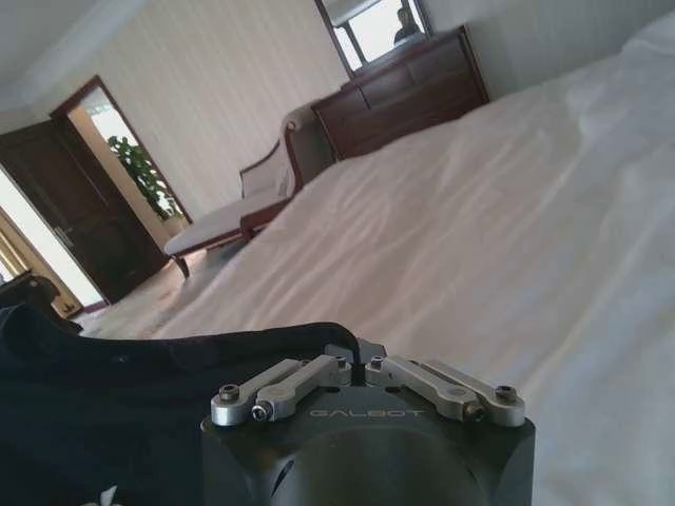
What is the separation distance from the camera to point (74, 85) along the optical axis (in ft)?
13.537

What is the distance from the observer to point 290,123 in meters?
2.877

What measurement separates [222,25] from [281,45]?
1.785 feet

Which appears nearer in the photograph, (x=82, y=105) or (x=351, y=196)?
(x=351, y=196)

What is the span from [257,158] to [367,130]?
53.12 inches

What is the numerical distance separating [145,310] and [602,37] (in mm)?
4083

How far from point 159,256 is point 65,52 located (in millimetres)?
2303

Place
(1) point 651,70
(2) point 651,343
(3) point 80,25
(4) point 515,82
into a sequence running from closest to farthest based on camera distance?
(2) point 651,343, (1) point 651,70, (4) point 515,82, (3) point 80,25

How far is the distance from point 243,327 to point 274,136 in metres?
3.313

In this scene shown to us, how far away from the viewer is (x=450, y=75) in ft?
8.684

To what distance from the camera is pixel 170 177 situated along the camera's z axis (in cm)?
437.7

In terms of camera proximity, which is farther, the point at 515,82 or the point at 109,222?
the point at 109,222

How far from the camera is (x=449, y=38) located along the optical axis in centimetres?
254.7

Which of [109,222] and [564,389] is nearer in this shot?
[564,389]

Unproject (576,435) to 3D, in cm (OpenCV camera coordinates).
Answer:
(16.9, 12.5, 28.4)

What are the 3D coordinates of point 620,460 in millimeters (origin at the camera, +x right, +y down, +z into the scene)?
(182, 129, 259)

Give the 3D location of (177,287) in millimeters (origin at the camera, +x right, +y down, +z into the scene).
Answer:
(-1460, 295, 3881)

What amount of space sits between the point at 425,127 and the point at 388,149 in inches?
62.97

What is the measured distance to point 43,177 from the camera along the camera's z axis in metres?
4.162

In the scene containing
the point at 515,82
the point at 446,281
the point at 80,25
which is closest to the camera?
the point at 446,281

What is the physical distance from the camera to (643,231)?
42.2 cm

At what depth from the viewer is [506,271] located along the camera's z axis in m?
0.479

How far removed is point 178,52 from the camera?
11.922 ft
